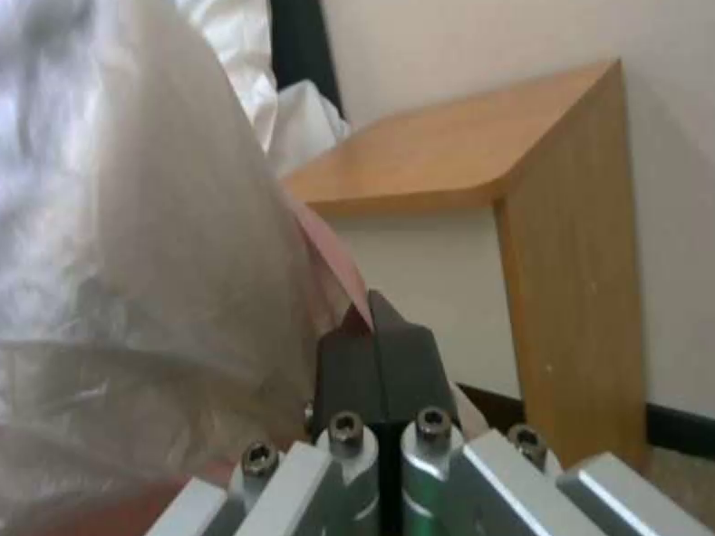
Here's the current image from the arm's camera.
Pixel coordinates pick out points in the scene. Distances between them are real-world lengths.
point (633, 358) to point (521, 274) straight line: 35.5 centimetres
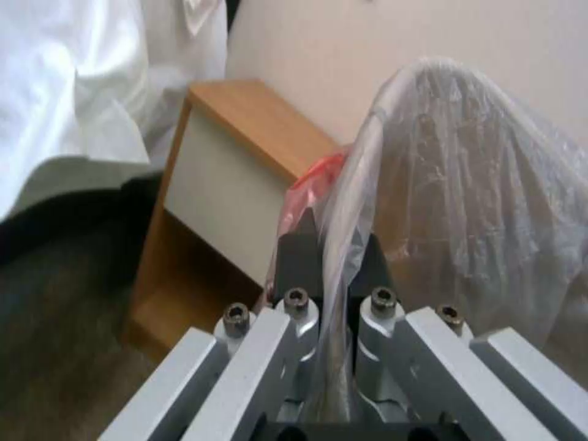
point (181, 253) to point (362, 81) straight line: 52.3 centimetres
